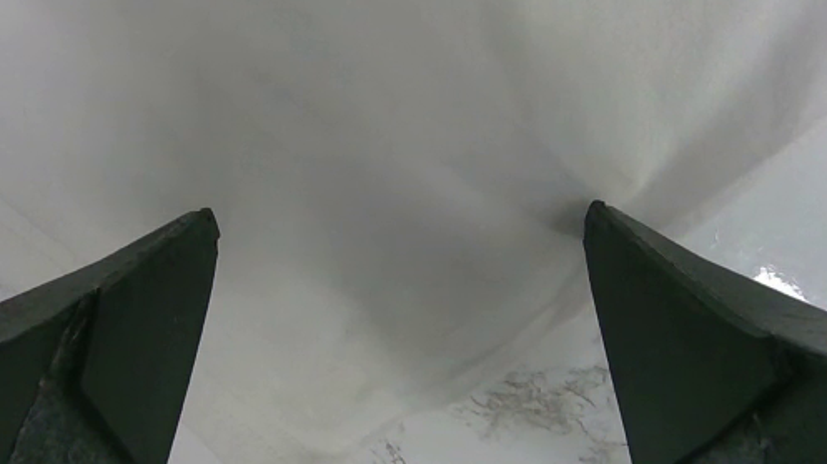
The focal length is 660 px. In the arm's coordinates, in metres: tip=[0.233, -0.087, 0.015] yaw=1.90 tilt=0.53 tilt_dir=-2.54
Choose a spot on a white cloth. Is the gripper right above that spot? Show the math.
White cloth: at (386, 0)
Spot straight below the gripper: (403, 210)
Offset right in the image ≈ -0.003 m
Offset up in the image ≈ 0.050 m
Image right, in the arm's axes = (cos(yaw), sin(yaw)) = (cos(1.90), sin(1.90)) = (-0.323, 0.946)
Image up, in the arm's axes = (-sin(yaw), cos(yaw)) = (-0.946, -0.323)
Move = offset right × image right + offset up × image up = -0.003 × (-0.323, 0.946) + 0.050 × (-0.946, -0.323) = (-0.046, -0.019) m
Goal = tip + move = (0.233, -0.087) + (-0.046, -0.019) = (0.187, -0.106) m
Distance to move = √((-0.046)² + (-0.019)²) = 0.050 m
Lined up (within 0.02 m)? 0.050 ≥ 0.02, so no
